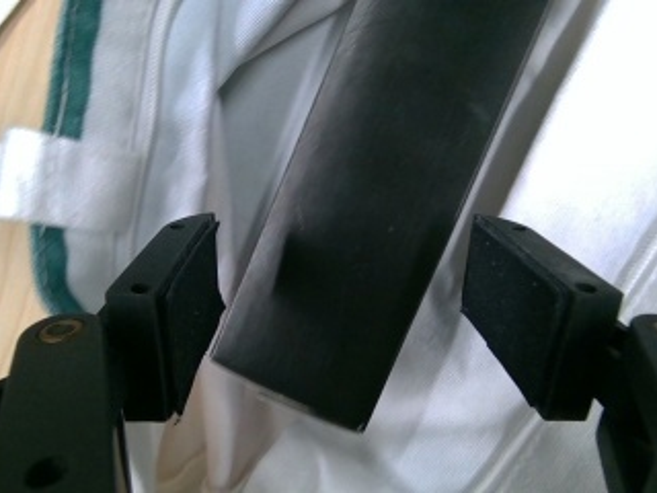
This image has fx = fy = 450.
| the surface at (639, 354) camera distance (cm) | 7 |
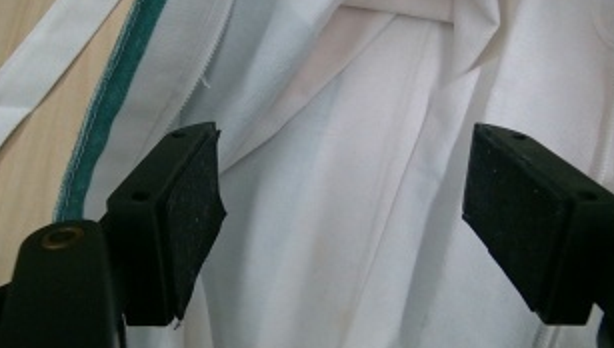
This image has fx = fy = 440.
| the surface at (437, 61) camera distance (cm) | 20 |
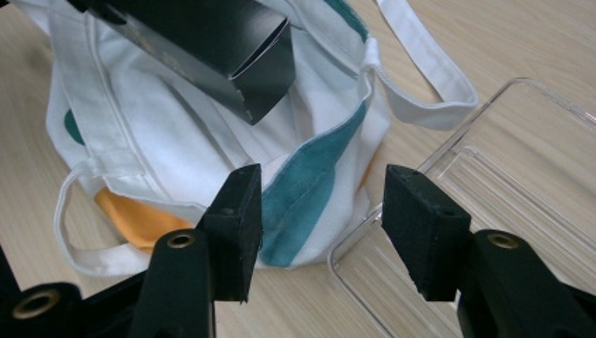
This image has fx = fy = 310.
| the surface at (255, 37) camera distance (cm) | 17 |
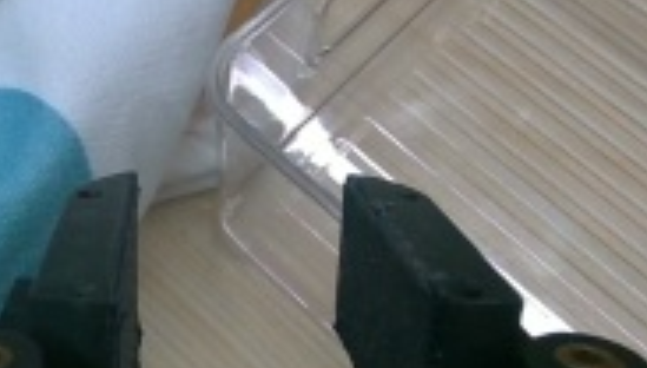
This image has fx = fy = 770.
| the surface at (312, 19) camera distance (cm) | 22 |
